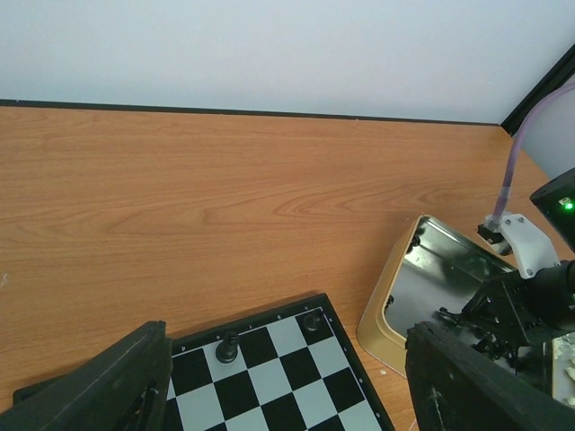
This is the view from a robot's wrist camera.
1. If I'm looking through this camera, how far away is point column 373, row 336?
Approximately 35.1 cm
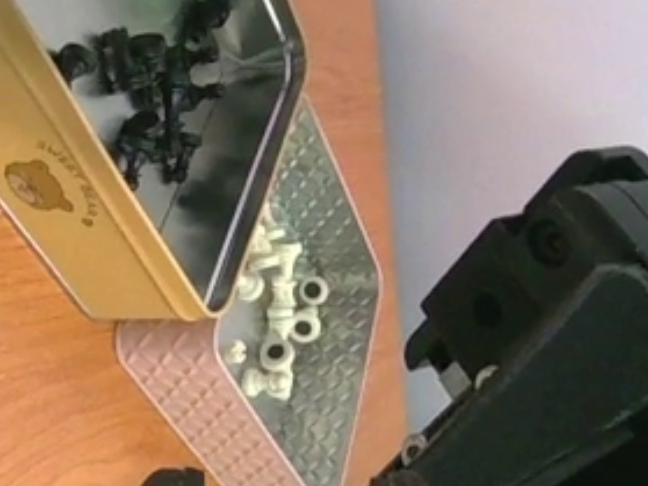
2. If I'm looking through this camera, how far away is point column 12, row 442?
Approximately 33.4 cm
